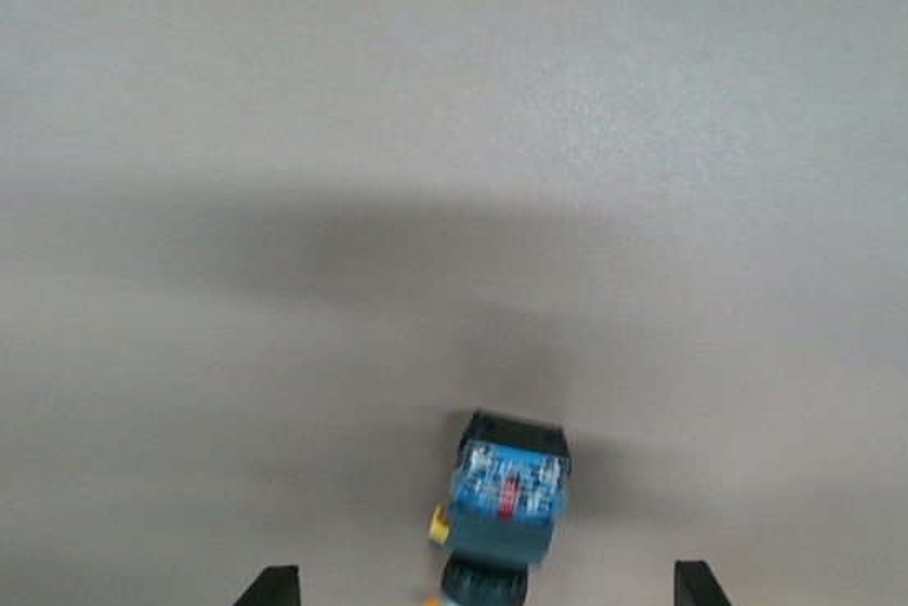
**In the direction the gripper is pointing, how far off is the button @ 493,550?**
In the gripper's forward direction, the gap from the tips to the button @ 493,550 measures 25 mm.

